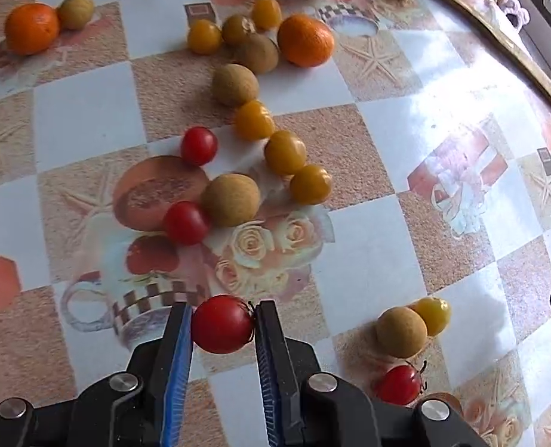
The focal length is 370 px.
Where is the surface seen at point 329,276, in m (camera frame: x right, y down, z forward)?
(0.029, 0.028, 0.194)

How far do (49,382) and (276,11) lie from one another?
262 millimetres

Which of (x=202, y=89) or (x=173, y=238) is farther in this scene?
(x=202, y=89)

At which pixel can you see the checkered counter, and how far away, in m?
[371,252], 0.202 m

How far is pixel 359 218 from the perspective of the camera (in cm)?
20.6

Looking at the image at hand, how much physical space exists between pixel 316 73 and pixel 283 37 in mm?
35

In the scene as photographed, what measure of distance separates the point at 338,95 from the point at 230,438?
211mm

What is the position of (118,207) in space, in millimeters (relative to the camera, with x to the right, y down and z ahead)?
(-81, -8, 180)

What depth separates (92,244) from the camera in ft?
0.563

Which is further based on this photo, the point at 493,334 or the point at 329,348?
the point at 493,334

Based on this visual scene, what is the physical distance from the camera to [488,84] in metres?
0.270

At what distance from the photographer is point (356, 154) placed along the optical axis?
0.218 meters

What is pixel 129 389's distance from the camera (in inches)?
2.84

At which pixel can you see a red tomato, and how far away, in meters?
[222,323], 0.112 meters

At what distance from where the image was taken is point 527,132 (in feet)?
0.872

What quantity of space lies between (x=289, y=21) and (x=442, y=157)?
0.134 metres

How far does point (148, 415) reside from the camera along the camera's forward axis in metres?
0.070

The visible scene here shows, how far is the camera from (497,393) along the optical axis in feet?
0.644
